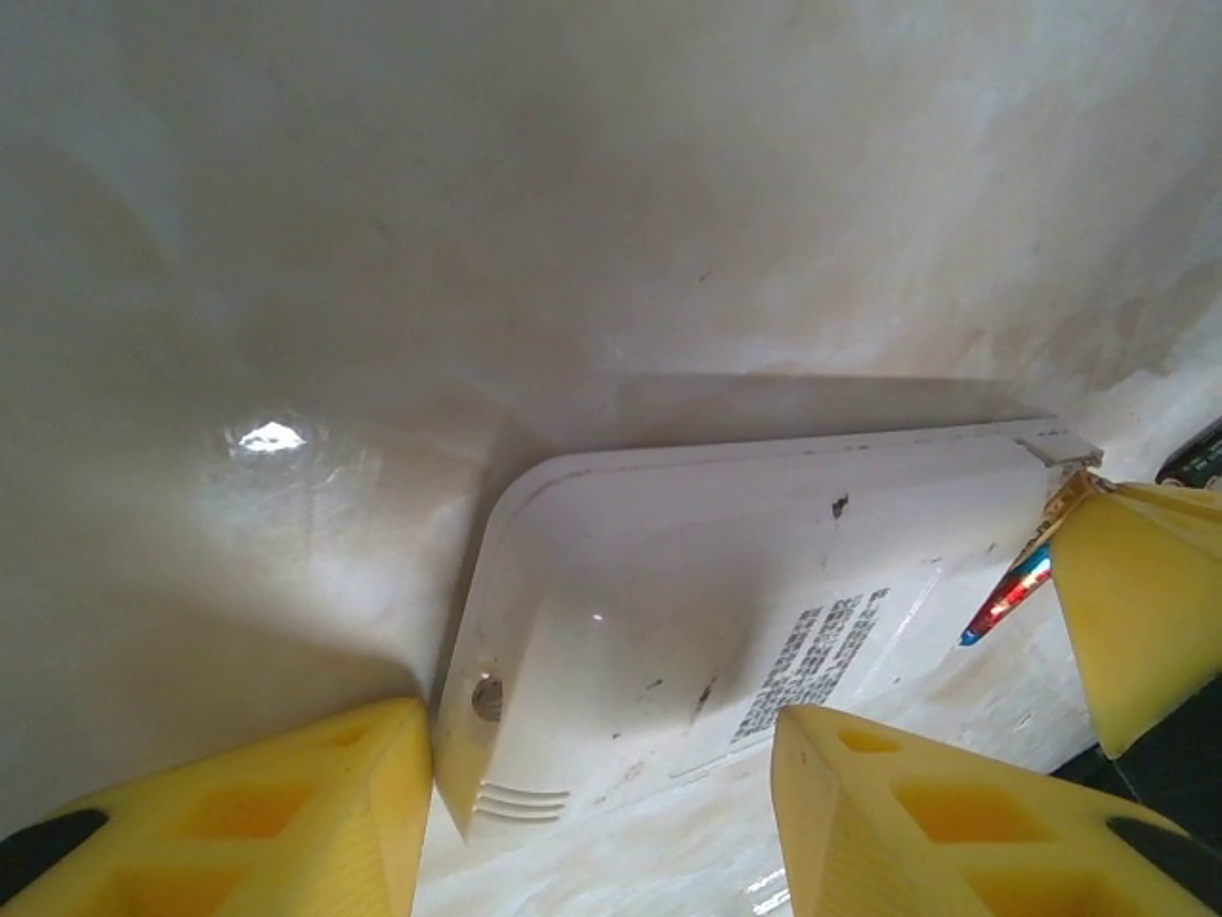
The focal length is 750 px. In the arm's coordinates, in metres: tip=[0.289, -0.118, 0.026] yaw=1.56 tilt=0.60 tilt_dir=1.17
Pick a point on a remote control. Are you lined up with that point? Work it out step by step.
Remote control: at (764, 554)
Going straight down, the gripper lands at: (604, 739)
Error right in the picture ≈ 0.019 m
Error up in the picture ≈ 0.026 m
Picture right, in the arm's axes = (cos(yaw), sin(yaw)) = (cos(1.56), sin(1.56)) = (0.011, 1.000)
Picture up, in the arm's axes = (-sin(yaw), cos(yaw)) = (-1.000, 0.011)
Move = error right · picture right + error up · picture up = 0.019 · (0.011, 1.000) + 0.026 · (-1.000, 0.011) = (-0.026, 0.019) m
New position = tip + move = (0.289, -0.118) + (-0.026, 0.019) = (0.263, -0.099) m
Length of the move = √((-0.026)² + 0.019²) = 0.032 m
Lined up (within 0.02 m)? 0.032 ≥ 0.02, so no
